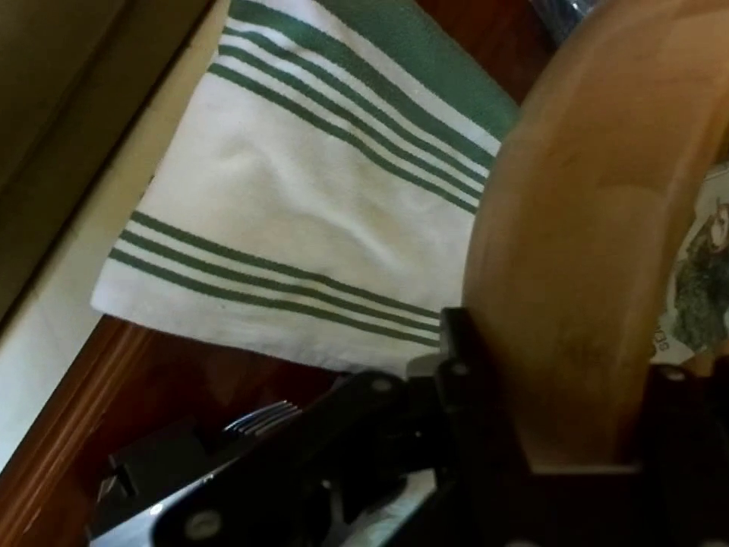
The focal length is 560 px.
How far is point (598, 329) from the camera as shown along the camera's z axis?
0.108 m

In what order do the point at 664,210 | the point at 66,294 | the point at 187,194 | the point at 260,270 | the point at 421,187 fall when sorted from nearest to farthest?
1. the point at 664,210
2. the point at 187,194
3. the point at 260,270
4. the point at 421,187
5. the point at 66,294

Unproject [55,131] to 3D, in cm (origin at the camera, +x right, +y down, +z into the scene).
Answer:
(-31.3, -14.5, 58.3)

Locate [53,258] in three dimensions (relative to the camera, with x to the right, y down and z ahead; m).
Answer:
(-0.345, -0.016, 0.637)

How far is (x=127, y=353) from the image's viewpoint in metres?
0.324

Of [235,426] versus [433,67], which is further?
[235,426]

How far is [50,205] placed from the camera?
613mm

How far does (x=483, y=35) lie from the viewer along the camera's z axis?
0.372m

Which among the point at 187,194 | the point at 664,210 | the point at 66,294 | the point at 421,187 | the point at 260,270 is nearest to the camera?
the point at 664,210

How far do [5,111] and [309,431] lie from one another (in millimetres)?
585

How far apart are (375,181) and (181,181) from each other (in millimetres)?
114

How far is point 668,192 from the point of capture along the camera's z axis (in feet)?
0.330

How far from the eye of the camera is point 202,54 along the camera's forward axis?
0.613m

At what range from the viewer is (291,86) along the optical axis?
11.97 inches

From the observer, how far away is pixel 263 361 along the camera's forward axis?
0.371 meters

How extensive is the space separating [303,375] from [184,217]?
0.152m

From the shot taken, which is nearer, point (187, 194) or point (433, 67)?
point (187, 194)

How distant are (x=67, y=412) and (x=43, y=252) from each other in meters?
0.369

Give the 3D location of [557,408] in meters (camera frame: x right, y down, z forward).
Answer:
(0.040, 0.028, 0.114)

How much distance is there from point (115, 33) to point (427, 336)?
1.459ft

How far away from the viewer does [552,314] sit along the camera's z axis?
0.115m

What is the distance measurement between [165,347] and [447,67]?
0.792 feet

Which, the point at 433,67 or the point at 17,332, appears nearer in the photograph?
the point at 433,67
